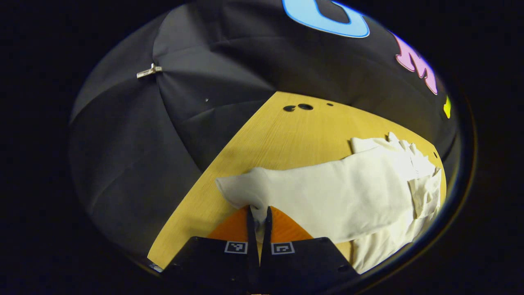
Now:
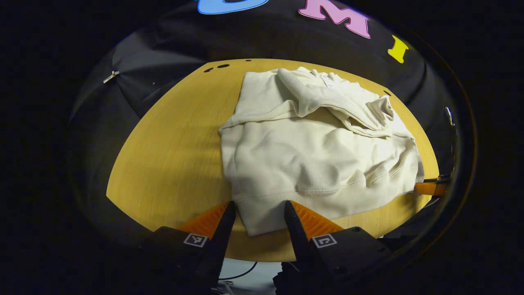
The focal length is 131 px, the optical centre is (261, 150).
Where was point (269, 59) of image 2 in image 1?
[351, 108]
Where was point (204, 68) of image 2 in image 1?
[281, 102]
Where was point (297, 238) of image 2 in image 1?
on the gripper
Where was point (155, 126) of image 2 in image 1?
hidden
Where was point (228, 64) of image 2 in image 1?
[311, 106]
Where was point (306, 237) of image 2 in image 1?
on the gripper
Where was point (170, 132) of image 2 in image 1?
hidden
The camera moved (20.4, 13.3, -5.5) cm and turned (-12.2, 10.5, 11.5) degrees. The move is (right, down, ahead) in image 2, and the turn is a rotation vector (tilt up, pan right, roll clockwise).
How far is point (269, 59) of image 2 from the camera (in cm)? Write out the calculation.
Same point in image 1: (351, 108)
Lens distortion: too large to triangulate
Depth by eye ≈ 49.4 cm
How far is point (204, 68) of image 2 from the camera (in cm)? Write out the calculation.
Same point in image 1: (281, 102)
Lens distortion: too large to triangulate
Depth by eye ≈ 44.5 cm
